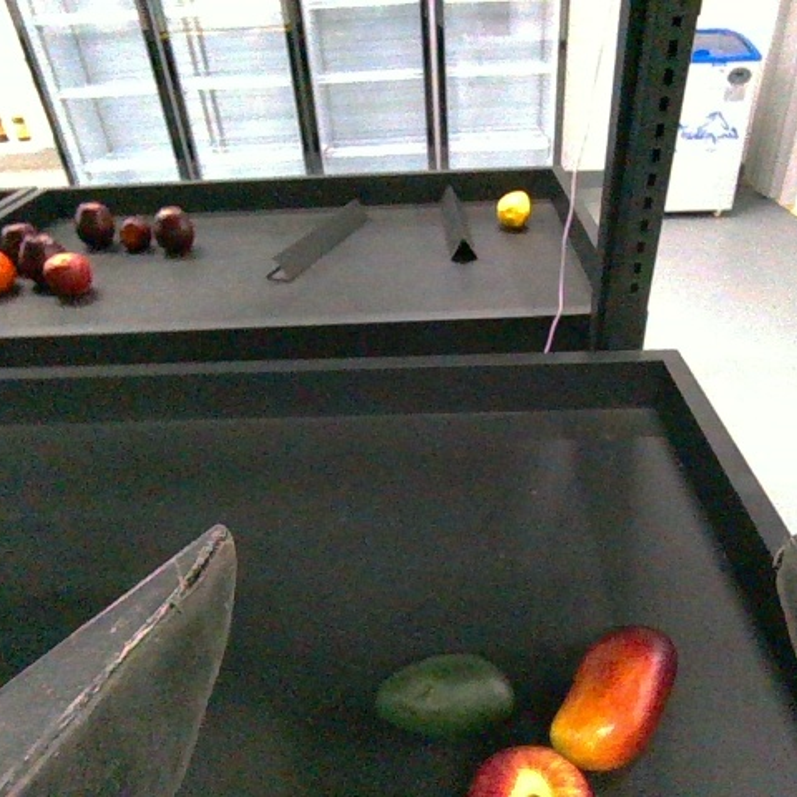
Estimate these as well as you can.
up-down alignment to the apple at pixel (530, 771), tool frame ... down 33 centimeters
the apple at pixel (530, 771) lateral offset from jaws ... right 4 centimeters
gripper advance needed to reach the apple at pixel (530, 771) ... 16 centimeters
